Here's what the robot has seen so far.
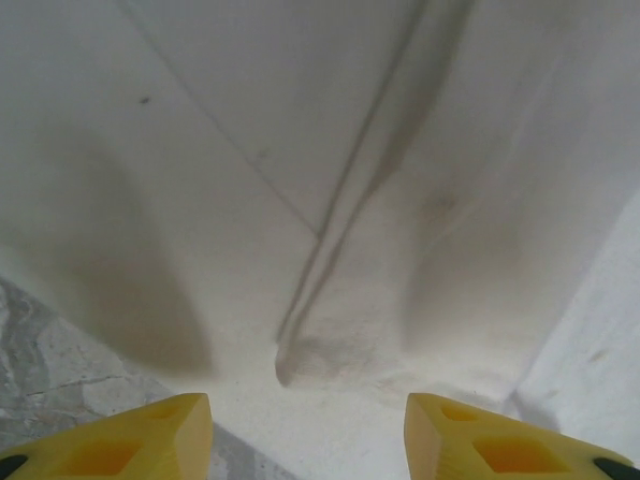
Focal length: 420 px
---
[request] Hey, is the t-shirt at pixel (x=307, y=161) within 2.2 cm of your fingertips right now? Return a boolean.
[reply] False
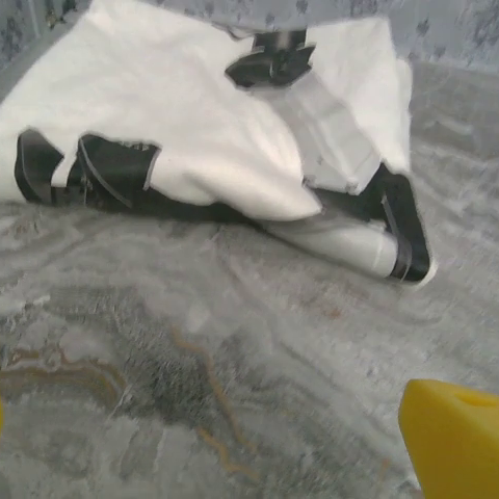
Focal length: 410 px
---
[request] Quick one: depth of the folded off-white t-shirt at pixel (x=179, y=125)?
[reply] 21.3 cm.
